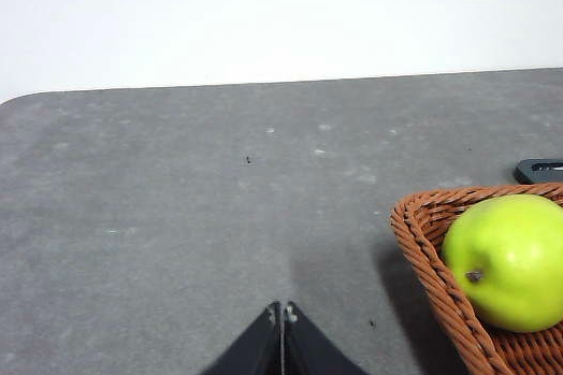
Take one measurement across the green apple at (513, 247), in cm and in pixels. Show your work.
True size ≈ 7.2 cm
Edges: (484, 200), (559, 321)
Size in pixels = √((559 - 484)² + (321 - 200)²) = 142 px
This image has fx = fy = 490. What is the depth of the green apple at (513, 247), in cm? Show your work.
Distance = focal length · true size / size in pixels = 490 · 7.2 / 142 = 24.8 cm
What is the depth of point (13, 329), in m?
0.308
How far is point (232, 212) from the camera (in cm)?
42.8
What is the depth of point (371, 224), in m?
0.405
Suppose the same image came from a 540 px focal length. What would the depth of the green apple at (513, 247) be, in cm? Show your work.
Distance = focal length · true size / size in pixels = 540 · 7.2 / 142 = 27.4 cm
